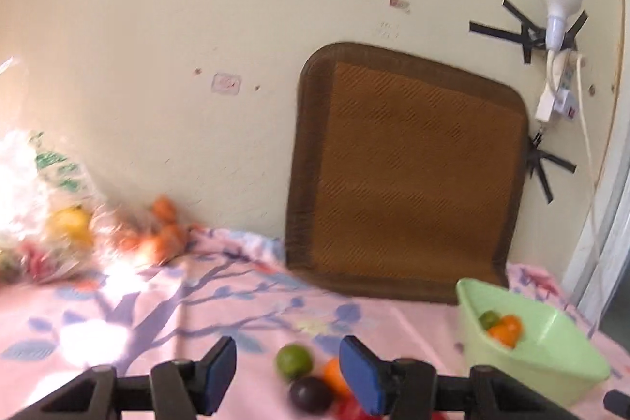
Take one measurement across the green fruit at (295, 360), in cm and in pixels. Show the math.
Physical size ~ 2.6 cm
Edge pixels: (277, 368), (310, 354)
Apparent size = sqrt((310 - 277)**2 + (368 - 354)**2) = 36 px
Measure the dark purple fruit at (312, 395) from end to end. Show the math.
Physical size ~ 2.9 cm
Edge pixels: (290, 388), (332, 402)
Apparent size = sqrt((332 - 290)**2 + (402 - 388)**2) = 44 px
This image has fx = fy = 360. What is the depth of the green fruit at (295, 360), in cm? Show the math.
Depth = focal length * physical size / apparent size = 360 * 2.6 / 36 = 26.0 cm
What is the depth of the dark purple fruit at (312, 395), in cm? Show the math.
Depth = focal length * physical size / apparent size = 360 * 2.9 / 44 = 23.7 cm
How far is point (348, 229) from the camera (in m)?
0.486
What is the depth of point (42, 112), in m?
0.361
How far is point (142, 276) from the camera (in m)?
0.343
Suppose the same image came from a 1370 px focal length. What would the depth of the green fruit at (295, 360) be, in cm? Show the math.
Depth = focal length * physical size / apparent size = 1370 * 2.6 / 36 = 98.9 cm
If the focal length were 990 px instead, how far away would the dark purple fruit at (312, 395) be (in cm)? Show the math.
Depth = focal length * physical size / apparent size = 990 * 2.9 / 44 = 65.2 cm
